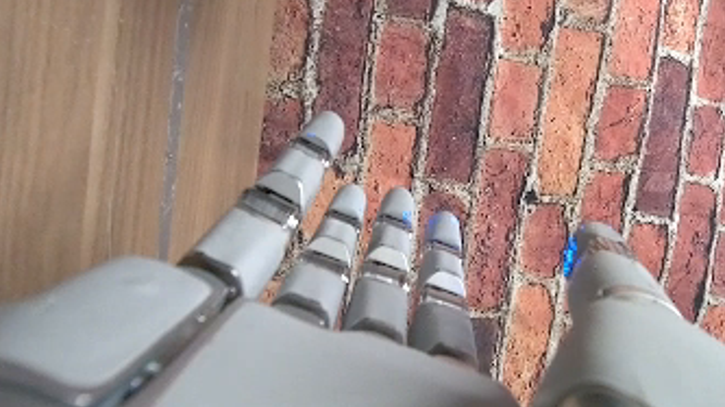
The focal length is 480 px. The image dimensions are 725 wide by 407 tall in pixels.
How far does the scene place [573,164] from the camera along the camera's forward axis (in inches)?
22.89

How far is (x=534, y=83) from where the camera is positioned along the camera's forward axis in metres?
0.569

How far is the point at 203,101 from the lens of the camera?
0.350 metres

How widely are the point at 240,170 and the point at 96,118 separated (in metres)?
0.257

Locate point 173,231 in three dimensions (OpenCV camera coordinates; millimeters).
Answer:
(-116, 17, 320)

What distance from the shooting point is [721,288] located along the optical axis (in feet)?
1.999

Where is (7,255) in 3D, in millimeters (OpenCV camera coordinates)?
(-115, 16, 174)

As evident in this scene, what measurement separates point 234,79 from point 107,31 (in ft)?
0.673

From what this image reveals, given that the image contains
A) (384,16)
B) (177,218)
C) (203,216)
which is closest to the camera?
(177,218)

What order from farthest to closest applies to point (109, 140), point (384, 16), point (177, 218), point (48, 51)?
point (384, 16), point (177, 218), point (109, 140), point (48, 51)

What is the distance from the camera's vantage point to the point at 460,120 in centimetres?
57.4

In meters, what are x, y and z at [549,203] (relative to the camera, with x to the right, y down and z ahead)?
(0.239, 0.000, 0.589)

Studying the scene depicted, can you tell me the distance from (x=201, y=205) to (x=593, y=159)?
0.461m

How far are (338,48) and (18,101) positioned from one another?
1.384 feet

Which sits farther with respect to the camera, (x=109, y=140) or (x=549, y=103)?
(x=549, y=103)

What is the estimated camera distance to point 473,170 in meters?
0.583

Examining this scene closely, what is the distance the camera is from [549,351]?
2.014 ft

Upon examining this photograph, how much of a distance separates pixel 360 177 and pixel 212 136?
0.231 meters

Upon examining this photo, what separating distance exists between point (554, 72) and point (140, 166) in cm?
47.7

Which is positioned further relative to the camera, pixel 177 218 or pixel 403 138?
pixel 403 138

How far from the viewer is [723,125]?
583 mm

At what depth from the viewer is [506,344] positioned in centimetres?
61.2

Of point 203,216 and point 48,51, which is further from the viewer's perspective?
point 203,216
